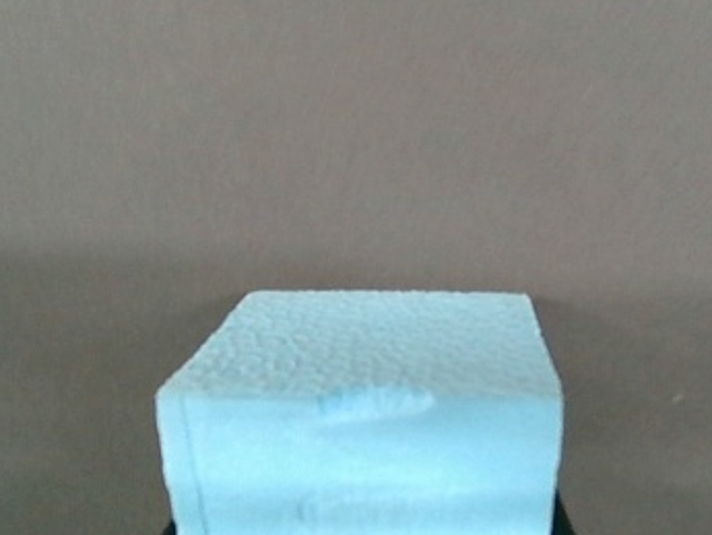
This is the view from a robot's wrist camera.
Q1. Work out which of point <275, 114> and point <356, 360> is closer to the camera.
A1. point <356, 360>

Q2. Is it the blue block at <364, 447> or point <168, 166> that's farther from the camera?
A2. point <168, 166>

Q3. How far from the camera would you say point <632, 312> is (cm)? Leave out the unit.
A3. 17.6

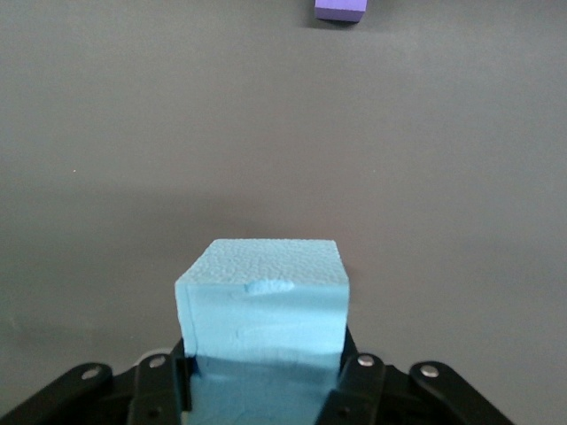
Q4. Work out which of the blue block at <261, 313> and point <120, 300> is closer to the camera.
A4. blue block at <261, 313>

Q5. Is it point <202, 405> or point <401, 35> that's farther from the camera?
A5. point <401, 35>

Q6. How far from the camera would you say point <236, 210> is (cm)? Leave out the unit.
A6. 56.2

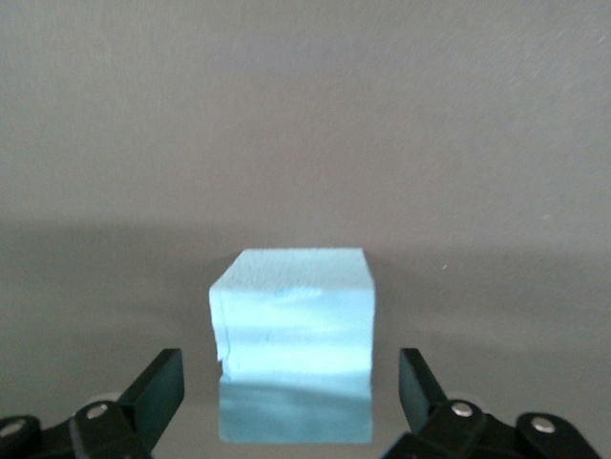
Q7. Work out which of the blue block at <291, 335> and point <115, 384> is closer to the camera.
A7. blue block at <291, 335>

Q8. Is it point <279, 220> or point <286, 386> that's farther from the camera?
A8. point <279, 220>

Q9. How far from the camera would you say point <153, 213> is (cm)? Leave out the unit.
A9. 18.3

